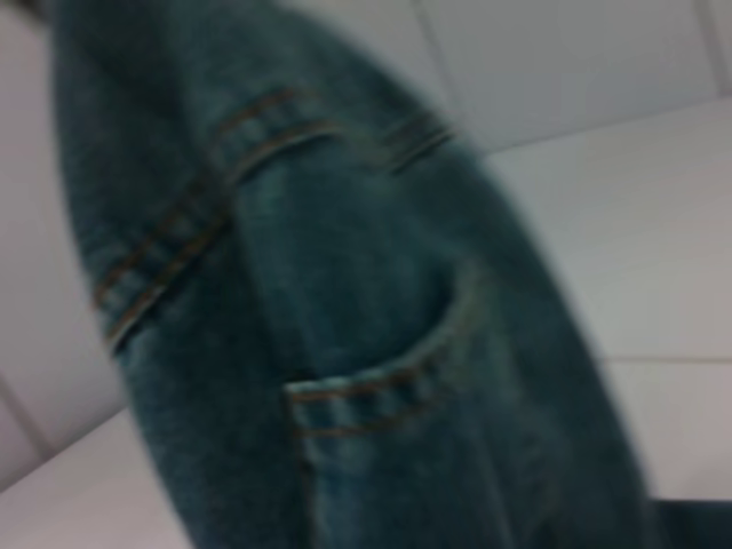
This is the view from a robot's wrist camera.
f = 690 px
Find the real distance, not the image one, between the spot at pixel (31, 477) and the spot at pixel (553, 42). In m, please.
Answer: Around 0.804 metres, point to point.
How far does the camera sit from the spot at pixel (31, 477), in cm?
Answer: Maybe 74.8 centimetres.
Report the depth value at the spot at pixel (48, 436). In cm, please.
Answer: Close to 76.3 centimetres.
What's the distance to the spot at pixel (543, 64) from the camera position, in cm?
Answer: Approximately 91.5 centimetres.
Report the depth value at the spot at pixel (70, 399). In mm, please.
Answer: Maybe 775 millimetres.
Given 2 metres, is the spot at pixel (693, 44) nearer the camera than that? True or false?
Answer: True
